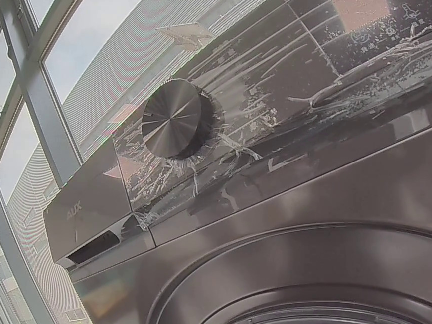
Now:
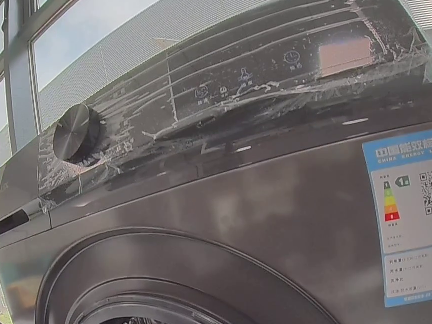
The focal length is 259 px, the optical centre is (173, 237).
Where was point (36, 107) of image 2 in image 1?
[64, 122]
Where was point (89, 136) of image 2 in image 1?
[203, 119]
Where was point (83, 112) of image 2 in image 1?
[188, 90]
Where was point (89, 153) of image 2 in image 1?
[205, 141]
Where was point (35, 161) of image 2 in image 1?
[114, 170]
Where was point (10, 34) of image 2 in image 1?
[18, 60]
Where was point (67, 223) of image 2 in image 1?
[180, 236]
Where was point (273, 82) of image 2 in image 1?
out of view
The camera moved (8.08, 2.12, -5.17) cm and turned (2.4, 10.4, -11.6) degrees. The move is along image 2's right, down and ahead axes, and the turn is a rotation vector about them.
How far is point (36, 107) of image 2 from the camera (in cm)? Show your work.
In image 1: (64, 122)
Lens distortion: too large to triangulate
Depth by eye ≈ 127.5 cm
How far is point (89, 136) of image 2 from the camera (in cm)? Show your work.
In image 1: (203, 119)
Lens distortion: too large to triangulate
Depth by eye ≈ 22.1 cm
